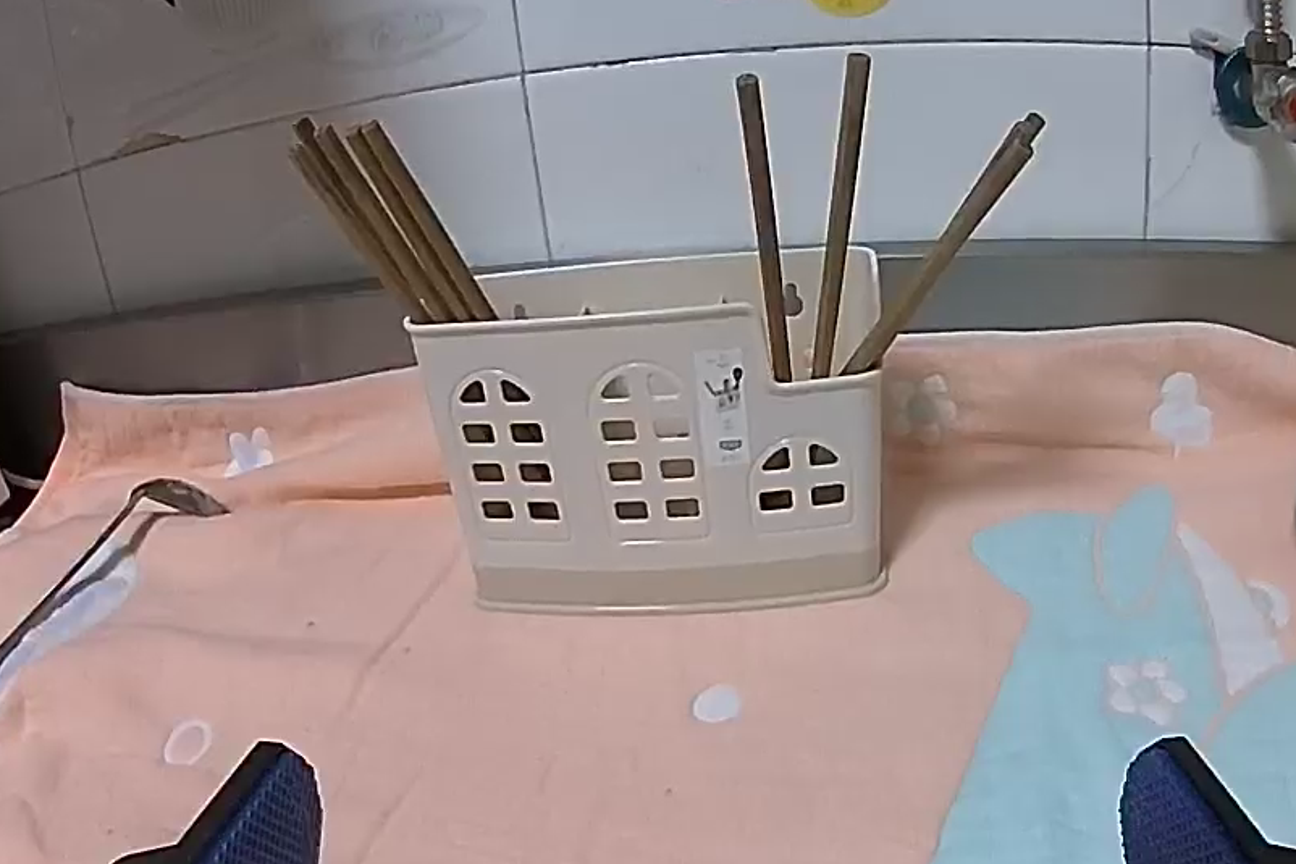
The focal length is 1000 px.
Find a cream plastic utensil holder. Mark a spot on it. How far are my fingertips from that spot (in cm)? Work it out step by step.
Where the fingertips would meet: at (720, 747), depth: about 12.9 cm
Cream plastic utensil holder: at (631, 462), depth: about 41.0 cm
Ahead = object depth - fingertip depth = 41.0 - 12.9 = 28.1 cm
Right of the fingertips: about -3.5 cm
Down from the fingertips: about -4.1 cm
Total distance = sqrt(ahead^2 + right^2 + down^2) = sqrt(28.1^2 + (-3.5)^2 + (-4.1)^2) = 28.6 cm
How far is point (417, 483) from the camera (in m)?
0.548
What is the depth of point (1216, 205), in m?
0.479
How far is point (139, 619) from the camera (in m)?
0.453
